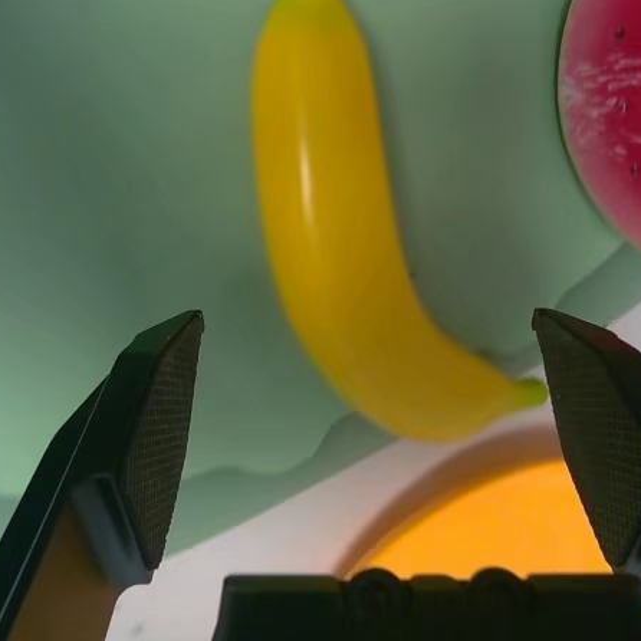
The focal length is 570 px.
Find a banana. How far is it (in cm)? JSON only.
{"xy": [339, 240], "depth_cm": 15.4}
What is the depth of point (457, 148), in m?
0.17
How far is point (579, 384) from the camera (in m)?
0.10
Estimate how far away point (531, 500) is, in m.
0.23
